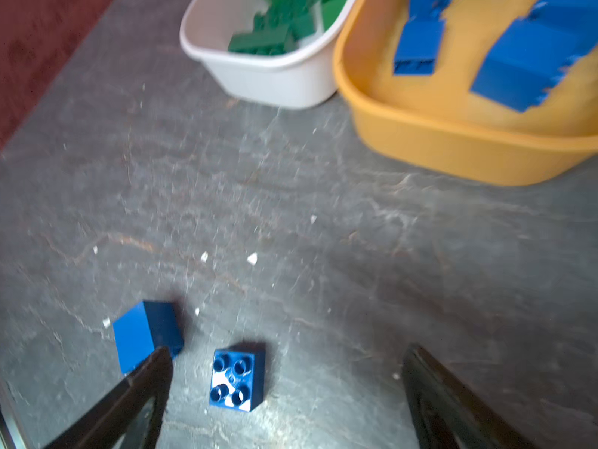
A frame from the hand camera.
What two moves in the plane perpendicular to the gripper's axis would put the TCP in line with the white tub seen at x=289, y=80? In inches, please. 0.3in right, 3.5in up
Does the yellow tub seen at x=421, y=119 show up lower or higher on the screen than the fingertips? higher
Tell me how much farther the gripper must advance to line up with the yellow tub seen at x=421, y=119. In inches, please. 3.1in
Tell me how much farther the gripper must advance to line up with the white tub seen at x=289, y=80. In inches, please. 6.3in
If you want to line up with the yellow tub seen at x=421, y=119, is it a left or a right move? right
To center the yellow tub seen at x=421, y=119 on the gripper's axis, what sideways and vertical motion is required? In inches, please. 2.9in right, 2.8in up
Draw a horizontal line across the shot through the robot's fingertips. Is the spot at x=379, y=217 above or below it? above
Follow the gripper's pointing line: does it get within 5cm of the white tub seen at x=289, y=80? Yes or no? no
